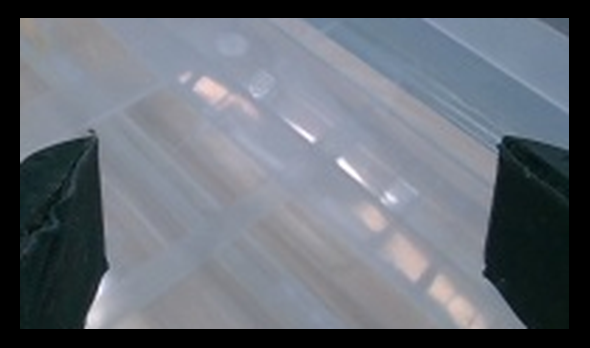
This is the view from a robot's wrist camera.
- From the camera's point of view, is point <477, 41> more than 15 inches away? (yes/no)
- no
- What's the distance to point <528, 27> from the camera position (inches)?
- It's roughly 9.3 inches from the lens.
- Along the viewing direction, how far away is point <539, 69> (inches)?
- Close to 9.5 inches.
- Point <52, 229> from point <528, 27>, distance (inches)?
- My estimate is 8.3 inches.
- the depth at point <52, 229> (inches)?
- Roughly 2.9 inches from the viewpoint.
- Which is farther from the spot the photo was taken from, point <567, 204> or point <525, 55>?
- I think point <525, 55>.
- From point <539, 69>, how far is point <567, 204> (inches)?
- Close to 6.8 inches.
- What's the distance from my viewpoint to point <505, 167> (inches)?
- About 3.9 inches from the camera.
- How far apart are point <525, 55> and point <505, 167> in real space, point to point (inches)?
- Best guess: 6.4 inches.
